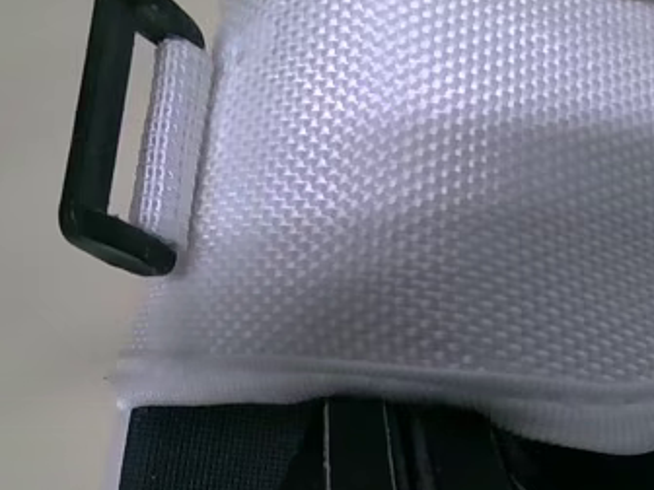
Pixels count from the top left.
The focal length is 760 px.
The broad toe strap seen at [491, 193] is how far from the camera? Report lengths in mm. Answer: Depth: 81 mm.
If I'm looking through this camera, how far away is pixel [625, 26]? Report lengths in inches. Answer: About 3.5 in.
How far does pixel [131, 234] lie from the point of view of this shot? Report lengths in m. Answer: The depth is 0.087 m.
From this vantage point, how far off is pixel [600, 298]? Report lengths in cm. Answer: About 8.0 cm from the camera.
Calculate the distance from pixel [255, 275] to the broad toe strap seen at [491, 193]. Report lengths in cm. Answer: It comes to 2.7 cm.
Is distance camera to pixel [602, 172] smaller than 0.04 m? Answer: No.
